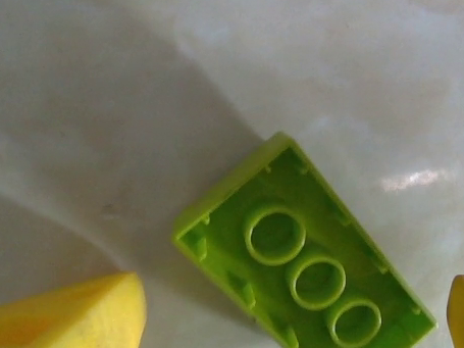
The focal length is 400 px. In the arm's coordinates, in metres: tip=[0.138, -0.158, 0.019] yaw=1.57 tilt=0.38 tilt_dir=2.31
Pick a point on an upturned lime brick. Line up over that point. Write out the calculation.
Upturned lime brick: pixel (306, 282)
Where the gripper would land: (296, 293)
Offset right in the image ≈ 0.002 m
Offset up in the image ≈ 0.003 m
Image right, in the arm's axes = (cos(yaw), sin(yaw)) = (cos(1.57), sin(1.57)) = (0.001, 1.000)
Image up, in the arm's axes = (-sin(yaw), cos(yaw)) = (-1.000, 0.001)
Move = offset right × image right + offset up × image up = 0.002 × (0.001, 1.000) + 0.003 × (-1.000, 0.001) = (-0.003, 0.002) m
Target = tip + move = (0.138, -0.158) + (-0.003, 0.002) = (0.135, -0.156) m
Distance to move = √((-0.003)² + 0.002²) = 0.004 m
Lined up before the move (within 0.02 m)? 0.004 < 0.02, so yes
